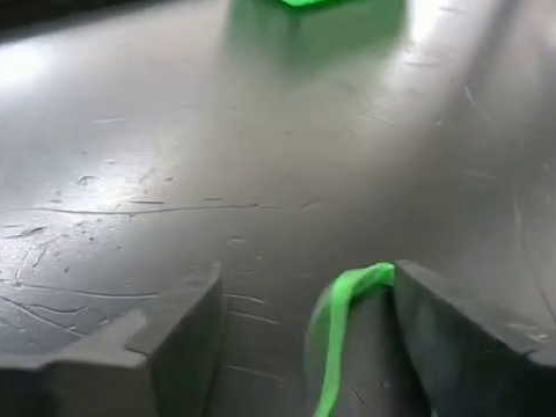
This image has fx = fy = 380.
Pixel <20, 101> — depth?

6.8 in

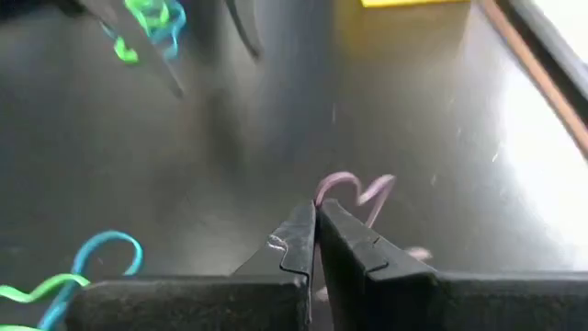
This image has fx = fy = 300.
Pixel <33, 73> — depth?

10.6 in

